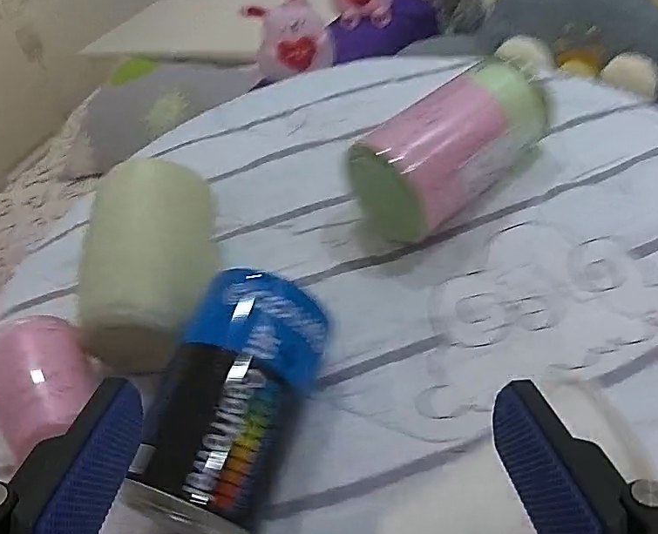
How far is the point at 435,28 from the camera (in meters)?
0.932

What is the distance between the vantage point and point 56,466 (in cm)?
7.9

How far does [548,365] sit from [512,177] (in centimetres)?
14.0

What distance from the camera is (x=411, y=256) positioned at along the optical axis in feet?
0.992

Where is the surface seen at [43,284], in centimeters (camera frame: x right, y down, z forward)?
(-20.4, 1.4, 34.6)

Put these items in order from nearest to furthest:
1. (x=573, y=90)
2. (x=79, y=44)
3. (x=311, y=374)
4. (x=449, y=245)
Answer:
(x=311, y=374) < (x=449, y=245) < (x=573, y=90) < (x=79, y=44)

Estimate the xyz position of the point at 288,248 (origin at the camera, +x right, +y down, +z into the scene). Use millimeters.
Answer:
(-24, -11, 324)

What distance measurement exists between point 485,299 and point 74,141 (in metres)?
1.275

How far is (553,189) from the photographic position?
0.313 metres

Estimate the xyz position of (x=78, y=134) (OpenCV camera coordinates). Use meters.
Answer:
(-0.638, -0.335, 1.239)

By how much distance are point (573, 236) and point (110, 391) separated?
0.262 metres

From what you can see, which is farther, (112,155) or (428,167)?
(112,155)

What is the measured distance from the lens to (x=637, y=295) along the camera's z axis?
0.248m

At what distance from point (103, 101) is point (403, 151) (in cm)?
117.4

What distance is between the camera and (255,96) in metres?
0.466

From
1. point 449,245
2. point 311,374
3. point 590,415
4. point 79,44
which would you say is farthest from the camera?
point 79,44

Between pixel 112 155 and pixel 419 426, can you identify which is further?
pixel 112 155

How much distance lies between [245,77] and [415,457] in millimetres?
1012

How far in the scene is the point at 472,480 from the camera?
15.8 centimetres

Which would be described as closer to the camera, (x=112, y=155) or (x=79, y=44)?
(x=112, y=155)

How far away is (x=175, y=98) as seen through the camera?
1106mm

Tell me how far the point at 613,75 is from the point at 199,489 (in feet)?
2.615

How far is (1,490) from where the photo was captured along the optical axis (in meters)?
0.070
